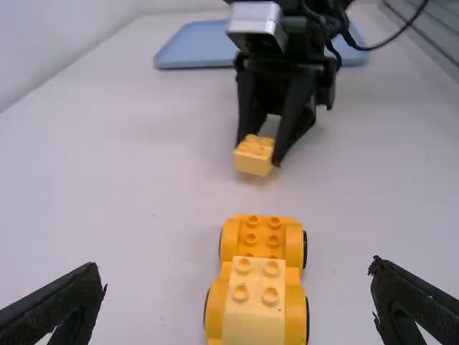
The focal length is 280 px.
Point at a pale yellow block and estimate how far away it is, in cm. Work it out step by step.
Position in the image: (254, 320)
Edges: (226, 300), (285, 300)
Apparent size = 285 - 226 = 59 px
True size ≈ 3.2 cm
Depth = focal length × true size / apparent size = 280 × 3.2 / 59 = 15.2 cm
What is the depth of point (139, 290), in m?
0.201
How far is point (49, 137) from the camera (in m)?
0.364
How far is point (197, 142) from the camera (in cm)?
33.1
